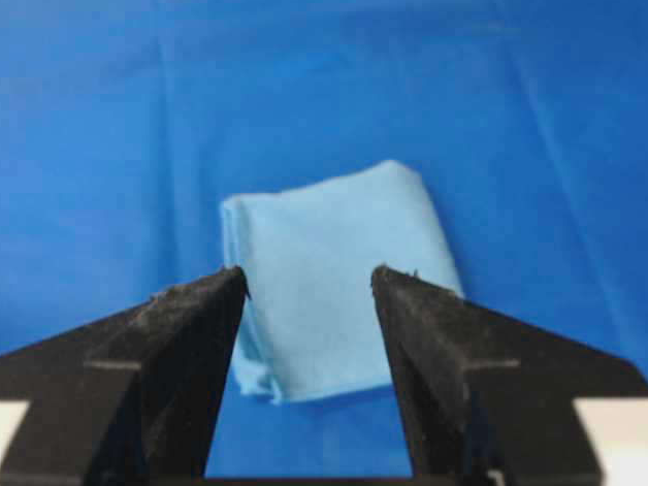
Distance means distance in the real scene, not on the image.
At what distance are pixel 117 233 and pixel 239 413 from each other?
0.159 m

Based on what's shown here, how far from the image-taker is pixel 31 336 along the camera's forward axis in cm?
42.7

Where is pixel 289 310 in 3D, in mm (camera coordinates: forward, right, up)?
(420, -22, -42)

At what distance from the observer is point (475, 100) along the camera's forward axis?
0.521m

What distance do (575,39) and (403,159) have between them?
191mm

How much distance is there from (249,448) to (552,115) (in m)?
0.330

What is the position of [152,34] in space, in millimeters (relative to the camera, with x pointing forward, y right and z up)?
(571, -146, 177)

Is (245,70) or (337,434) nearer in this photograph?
(337,434)

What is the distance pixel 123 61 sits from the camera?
21.85 inches

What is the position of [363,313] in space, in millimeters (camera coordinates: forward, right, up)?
(416, 25, -44)

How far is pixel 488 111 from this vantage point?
514mm

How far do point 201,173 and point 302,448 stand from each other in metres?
0.214

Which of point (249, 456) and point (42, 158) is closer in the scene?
point (249, 456)

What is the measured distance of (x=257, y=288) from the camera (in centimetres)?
42.7

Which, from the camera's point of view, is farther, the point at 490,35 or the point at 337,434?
the point at 490,35

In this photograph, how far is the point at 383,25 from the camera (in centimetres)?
56.9

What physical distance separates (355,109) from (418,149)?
0.061 meters

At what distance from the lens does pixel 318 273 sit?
43.1 cm

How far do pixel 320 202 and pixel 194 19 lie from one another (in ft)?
0.768

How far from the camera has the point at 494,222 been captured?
46.1cm

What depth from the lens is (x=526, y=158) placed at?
0.489 metres
